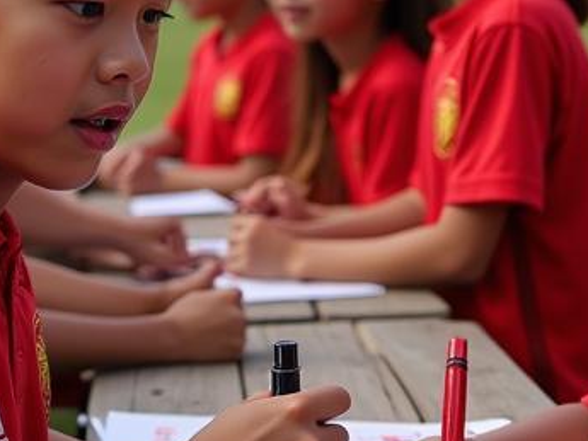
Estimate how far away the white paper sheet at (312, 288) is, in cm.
336.9
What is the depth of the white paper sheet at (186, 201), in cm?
473.0
